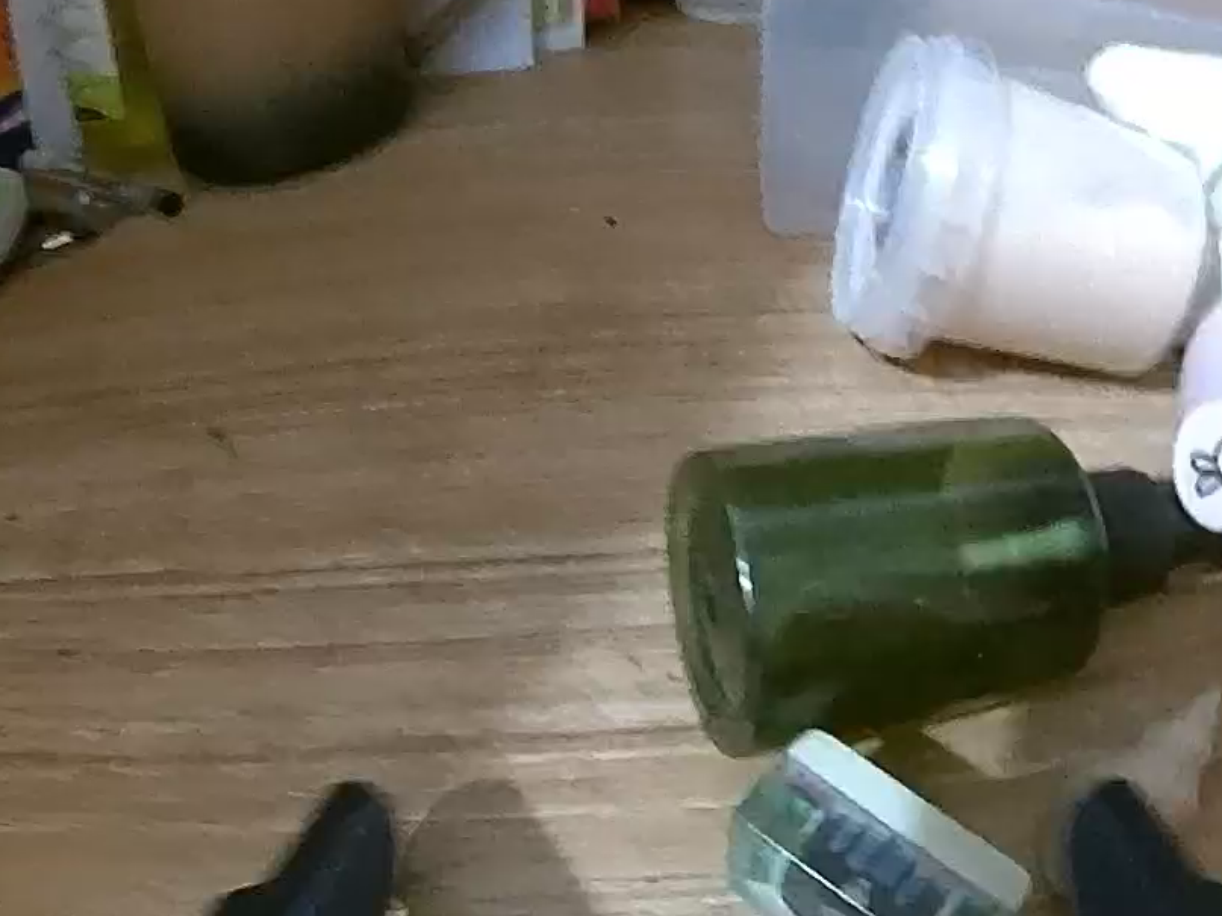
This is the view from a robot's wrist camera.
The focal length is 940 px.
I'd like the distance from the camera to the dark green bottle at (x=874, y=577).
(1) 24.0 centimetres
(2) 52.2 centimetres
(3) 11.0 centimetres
(3)
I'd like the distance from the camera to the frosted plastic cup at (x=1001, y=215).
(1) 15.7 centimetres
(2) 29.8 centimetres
(1)
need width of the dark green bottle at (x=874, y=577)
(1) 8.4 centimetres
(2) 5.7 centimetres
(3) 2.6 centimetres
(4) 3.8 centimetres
(4)
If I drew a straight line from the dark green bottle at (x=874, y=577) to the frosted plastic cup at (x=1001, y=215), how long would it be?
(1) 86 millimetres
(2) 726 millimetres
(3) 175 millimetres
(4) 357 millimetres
(1)
